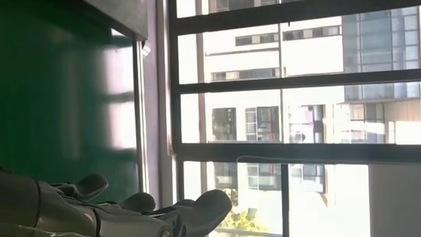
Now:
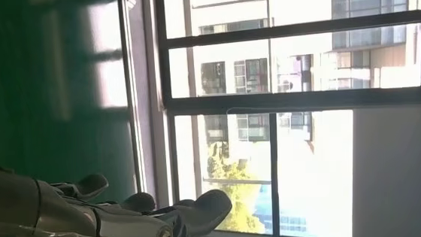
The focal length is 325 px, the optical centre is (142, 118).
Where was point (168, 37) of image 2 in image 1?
[181, 83]
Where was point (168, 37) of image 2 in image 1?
[181, 82]
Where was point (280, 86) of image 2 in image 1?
[292, 135]
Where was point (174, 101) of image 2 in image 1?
[184, 146]
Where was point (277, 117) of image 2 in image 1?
[288, 167]
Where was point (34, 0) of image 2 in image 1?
[54, 44]
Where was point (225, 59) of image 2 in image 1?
[237, 105]
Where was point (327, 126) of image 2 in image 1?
[341, 180]
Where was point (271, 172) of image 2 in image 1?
[283, 223]
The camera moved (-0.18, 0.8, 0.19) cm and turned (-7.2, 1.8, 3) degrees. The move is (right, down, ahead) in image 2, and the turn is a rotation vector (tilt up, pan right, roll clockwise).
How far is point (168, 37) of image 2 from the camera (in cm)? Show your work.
Same point in image 1: (181, 83)
Lens distortion: small
Corrected for the turn = (181, 83) rotated by (7.2, -1.8, -3) degrees = (168, 39)
Shift in y = 39 - 37 = 2 px, too small to triangulate
Depth ≈ 271.9 cm
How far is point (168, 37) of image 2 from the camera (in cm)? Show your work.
Same point in image 1: (181, 82)
Lens distortion: small
Corrected for the turn = (181, 82) rotated by (7.2, -1.8, -3) degrees = (168, 38)
Shift in y = 38 - 37 = 1 px, too small to triangulate
Depth ≈ 271.7 cm
